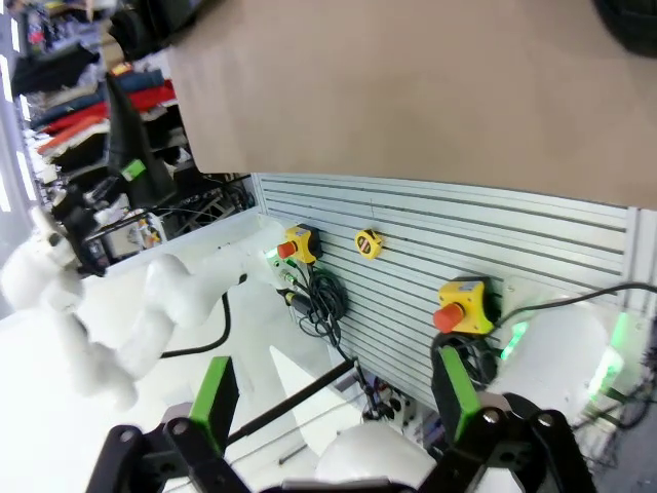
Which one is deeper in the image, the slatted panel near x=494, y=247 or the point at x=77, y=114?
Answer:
the point at x=77, y=114
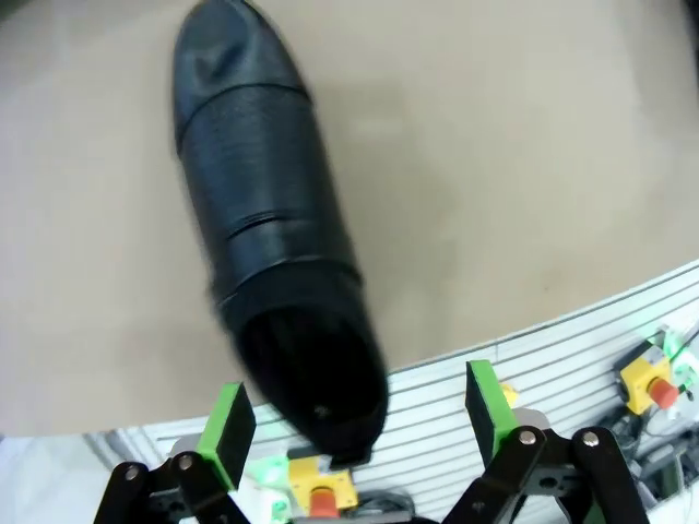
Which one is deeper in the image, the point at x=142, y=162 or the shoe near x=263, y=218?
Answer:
the point at x=142, y=162
